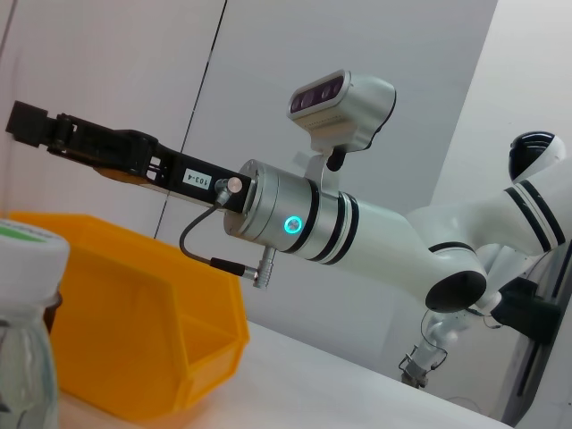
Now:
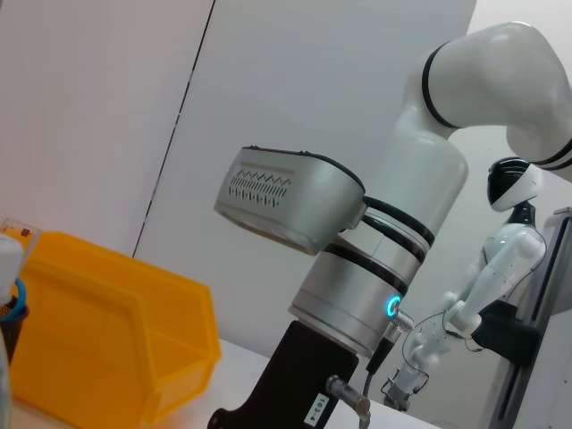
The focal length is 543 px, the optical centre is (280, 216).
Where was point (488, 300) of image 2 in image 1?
[508, 278]
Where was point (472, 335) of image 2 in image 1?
[491, 312]
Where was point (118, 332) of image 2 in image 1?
[150, 317]
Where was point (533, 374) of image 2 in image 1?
[553, 351]
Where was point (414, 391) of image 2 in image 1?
[432, 368]
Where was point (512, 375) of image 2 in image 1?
[532, 352]
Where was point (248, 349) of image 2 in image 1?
[272, 329]
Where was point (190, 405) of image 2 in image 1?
[219, 387]
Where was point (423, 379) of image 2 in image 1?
[441, 356]
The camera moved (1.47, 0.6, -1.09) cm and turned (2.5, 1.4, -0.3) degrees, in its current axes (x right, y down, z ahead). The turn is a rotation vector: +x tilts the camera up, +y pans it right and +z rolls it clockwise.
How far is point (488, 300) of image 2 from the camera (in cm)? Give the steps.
Match in image 1: (508, 278)
Lens distortion: small
Without the rotation = (508, 278) rotated by (-2.5, -1.4, 0.3) degrees = (493, 303)
Disparity in x = 493 - 488 = 5 px, too small to triangulate
Depth by eye ≈ 180.0 cm
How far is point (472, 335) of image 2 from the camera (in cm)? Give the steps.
Match in image 1: (491, 312)
Lens distortion: small
Without the rotation = (491, 312) rotated by (-2.5, -1.4, 0.3) degrees = (477, 337)
Disparity in x = 477 - 472 = 5 px, too small to triangulate
Depth by eye ≈ 188.5 cm
